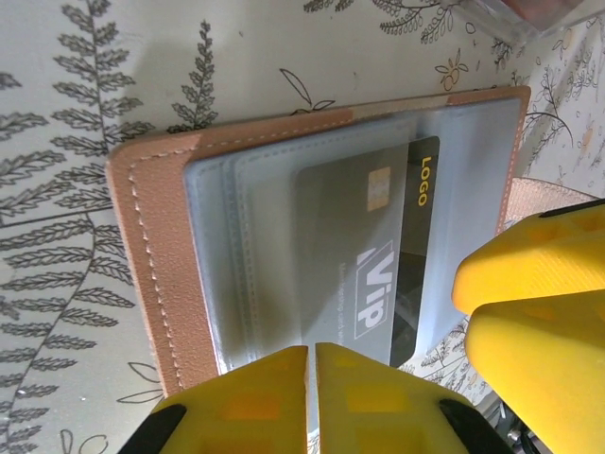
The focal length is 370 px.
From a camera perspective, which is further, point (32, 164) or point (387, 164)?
point (387, 164)

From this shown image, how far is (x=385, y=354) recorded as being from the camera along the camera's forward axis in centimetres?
13.3

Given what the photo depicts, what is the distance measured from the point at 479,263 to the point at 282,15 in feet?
0.273

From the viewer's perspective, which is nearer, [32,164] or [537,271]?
[32,164]

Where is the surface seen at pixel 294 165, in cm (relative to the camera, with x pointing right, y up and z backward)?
(-0.3, 1.4, -8.3)

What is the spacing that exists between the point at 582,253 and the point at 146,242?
107 mm

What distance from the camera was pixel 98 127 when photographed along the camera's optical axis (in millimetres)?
63

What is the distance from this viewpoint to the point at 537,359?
0.239 feet

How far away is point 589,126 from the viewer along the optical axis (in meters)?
0.233

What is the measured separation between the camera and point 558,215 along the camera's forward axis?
0.372 ft

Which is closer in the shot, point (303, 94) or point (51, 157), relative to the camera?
point (51, 157)

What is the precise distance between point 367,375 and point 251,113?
0.060 m

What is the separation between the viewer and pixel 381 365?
0.077 metres

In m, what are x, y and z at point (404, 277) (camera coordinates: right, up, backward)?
(0.034, -0.017, -0.127)

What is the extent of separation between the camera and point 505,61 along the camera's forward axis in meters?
0.142

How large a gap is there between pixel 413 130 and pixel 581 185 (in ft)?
0.756

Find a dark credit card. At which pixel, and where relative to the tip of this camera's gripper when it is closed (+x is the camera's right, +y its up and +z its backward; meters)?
[378, 246], offset (0.020, 0.029, -0.018)

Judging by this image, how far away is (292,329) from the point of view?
99mm
